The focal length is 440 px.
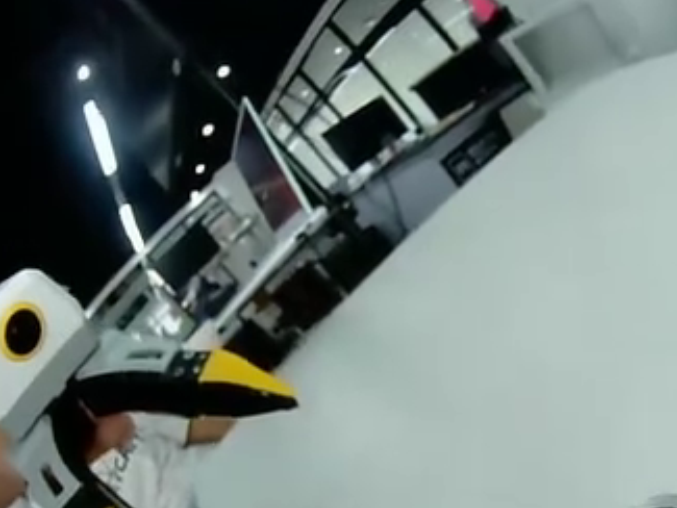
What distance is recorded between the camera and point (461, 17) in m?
3.01

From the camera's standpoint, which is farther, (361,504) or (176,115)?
(176,115)

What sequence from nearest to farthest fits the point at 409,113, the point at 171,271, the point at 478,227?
1. the point at 478,227
2. the point at 171,271
3. the point at 409,113

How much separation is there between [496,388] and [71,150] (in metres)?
3.67

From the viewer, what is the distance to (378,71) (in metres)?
3.90

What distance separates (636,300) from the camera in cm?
20.5

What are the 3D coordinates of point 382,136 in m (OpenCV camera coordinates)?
(0.244, -0.744, 2.690)

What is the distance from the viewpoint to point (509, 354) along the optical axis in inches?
9.85

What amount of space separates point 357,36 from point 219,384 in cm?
416.9

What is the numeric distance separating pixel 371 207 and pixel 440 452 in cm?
235.7

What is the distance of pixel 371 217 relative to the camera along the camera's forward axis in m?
2.60

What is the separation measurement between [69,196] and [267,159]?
354.2cm

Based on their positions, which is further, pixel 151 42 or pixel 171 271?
pixel 171 271

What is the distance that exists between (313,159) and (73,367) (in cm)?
487.2

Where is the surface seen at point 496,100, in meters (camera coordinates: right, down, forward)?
(0.746, -0.819, 2.058)

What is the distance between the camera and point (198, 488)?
1.503ft

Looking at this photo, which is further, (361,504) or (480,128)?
(480,128)

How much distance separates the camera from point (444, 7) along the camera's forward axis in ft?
9.97

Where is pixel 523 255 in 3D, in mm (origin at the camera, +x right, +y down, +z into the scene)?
(156, -4, 355)

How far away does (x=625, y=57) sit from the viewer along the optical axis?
1349mm

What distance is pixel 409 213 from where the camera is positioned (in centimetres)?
238.8

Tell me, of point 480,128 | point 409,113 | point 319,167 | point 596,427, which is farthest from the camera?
point 319,167

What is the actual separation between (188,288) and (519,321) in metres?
3.63
